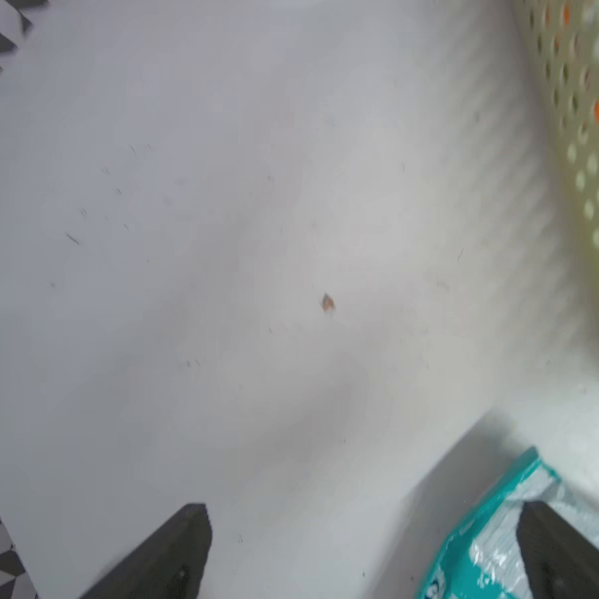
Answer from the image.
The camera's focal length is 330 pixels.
With depth held fixed, what translation aligns the gripper with the teal candy bag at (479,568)?
(a) left: 7.1 cm, up: 10.5 cm (b) right: 7.1 cm, up: 10.5 cm (c) right: 7.1 cm, down: 10.5 cm (d) left: 7.1 cm, down: 10.5 cm
c
Let me know the depth of the teal candy bag.
(a) 2.4 cm (b) 4.8 cm (c) 9.3 cm (d) 18.1 cm
d
